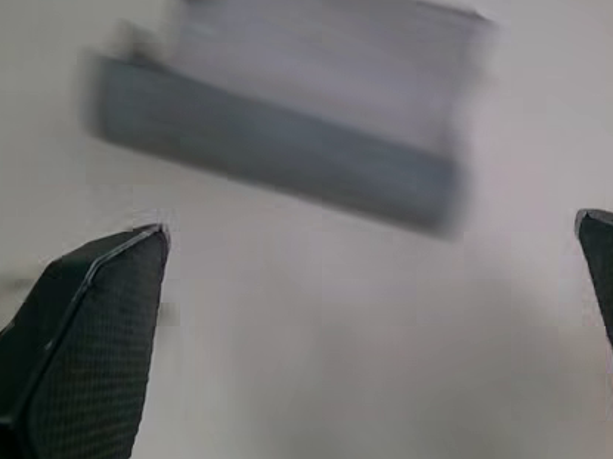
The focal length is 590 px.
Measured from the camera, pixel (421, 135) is 269 mm away.
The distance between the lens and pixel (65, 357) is 65 mm.
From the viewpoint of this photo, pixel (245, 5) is 268 mm away.
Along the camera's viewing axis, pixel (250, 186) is 239 mm out.
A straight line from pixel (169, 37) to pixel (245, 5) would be 46 mm long.
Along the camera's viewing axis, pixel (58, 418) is 63 mm out.
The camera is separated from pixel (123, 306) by 82 mm.
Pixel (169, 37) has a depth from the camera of 288 mm.
